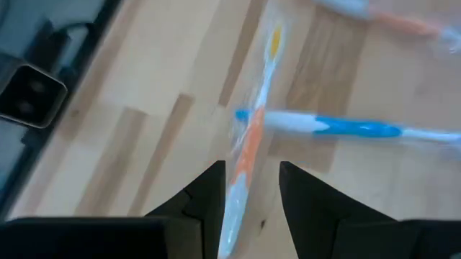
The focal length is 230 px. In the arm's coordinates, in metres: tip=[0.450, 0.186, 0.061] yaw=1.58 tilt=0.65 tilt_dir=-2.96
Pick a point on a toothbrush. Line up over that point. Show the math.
Toothbrush: at (238, 193)
Spot straight below the gripper: (255, 180)
Error right in the picture ~ -0.014 m
Error up in the picture ~ -0.010 m
Picture right, in the arm's axes = (cos(yaw), sin(yaw)) = (cos(1.58), sin(1.58)) = (-0.009, 1.000)
Picture up, in the arm's axes = (-sin(yaw), cos(yaw)) = (-1.000, -0.009)
Move = error right * picture right + error up * picture up = -0.014 * (-0.009, 1.000) + (-0.010) * (-1.000, -0.009) = (0.010, -0.014) m
New position = tip + move = (0.450, 0.186) + (0.010, -0.014) = (0.460, 0.172) m
Distance to move = sqrt(0.010**2 + (-0.014)**2) = 0.017 m
Lined up before the move (within 0.02 m)? 0.017 < 0.02, so yes
